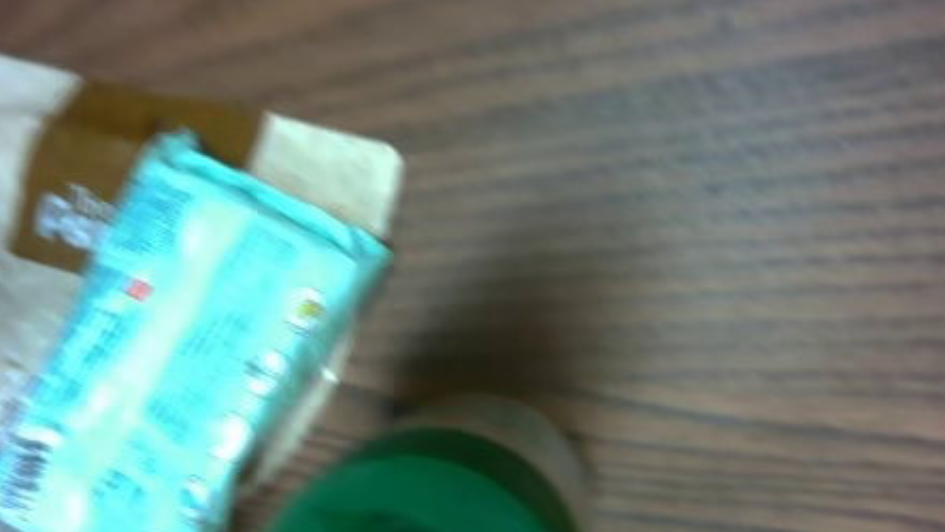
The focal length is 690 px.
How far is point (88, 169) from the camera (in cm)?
20.9
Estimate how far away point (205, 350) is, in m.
0.183
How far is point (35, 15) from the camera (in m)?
0.228
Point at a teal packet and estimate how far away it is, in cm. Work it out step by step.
Location: (233, 275)
Endpoints: (66, 330), (261, 439)
Span in pixels = sqrt((261 - 66)^2 + (439 - 330)^2) = 223 px
Actual span ≈ 6.0 cm
Distance from the camera = focal length * actual span / span in pixels = 690 * 6.0 / 223 = 18.6 cm
